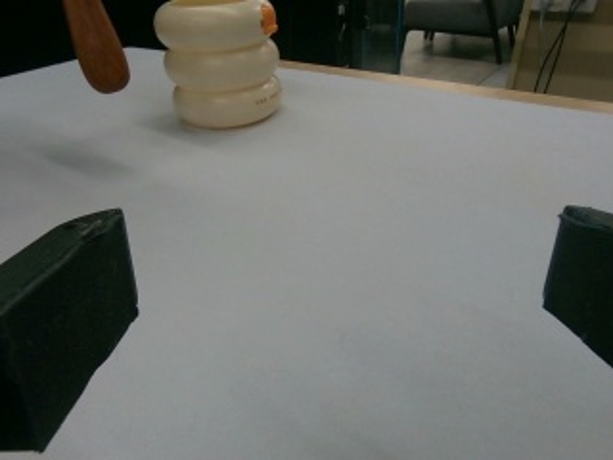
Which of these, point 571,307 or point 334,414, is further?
point 334,414

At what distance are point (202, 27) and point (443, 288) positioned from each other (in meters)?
0.267

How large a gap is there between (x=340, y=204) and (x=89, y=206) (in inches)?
6.60

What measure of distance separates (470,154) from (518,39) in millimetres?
1324

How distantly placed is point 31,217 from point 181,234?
109mm

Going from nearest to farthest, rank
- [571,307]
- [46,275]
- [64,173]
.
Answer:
[46,275]
[571,307]
[64,173]

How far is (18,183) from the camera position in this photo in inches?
12.28

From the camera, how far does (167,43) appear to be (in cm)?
34.1

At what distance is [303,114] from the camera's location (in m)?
0.400

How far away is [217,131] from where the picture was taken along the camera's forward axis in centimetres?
37.5

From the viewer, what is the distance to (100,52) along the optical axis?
10.77 inches

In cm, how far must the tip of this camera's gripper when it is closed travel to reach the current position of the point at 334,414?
6.9

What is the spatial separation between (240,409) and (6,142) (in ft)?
1.212

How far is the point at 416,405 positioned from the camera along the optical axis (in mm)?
150

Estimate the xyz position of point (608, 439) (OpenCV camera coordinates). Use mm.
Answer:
(101, 70, 137)

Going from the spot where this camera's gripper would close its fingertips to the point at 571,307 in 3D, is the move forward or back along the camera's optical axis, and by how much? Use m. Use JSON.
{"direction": "back", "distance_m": 0.026}

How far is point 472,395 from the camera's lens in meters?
0.152

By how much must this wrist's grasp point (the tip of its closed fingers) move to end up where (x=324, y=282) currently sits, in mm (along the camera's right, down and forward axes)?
(-1, 17, 93)

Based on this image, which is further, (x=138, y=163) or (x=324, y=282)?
(x=138, y=163)

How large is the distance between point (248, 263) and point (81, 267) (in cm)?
14.9

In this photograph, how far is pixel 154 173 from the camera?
312mm

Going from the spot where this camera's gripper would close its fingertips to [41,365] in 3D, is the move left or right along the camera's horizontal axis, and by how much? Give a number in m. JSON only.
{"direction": "left", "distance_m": 0.050}

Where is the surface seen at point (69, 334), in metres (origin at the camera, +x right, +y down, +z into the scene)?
(-0.039, 0.017, 0.069)

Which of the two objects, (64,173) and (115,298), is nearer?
(115,298)

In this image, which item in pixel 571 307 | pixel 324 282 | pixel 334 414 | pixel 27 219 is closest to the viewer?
pixel 571 307

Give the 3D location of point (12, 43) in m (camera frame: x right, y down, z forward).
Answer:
(-0.556, -0.354, 0.784)

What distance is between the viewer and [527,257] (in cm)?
21.1
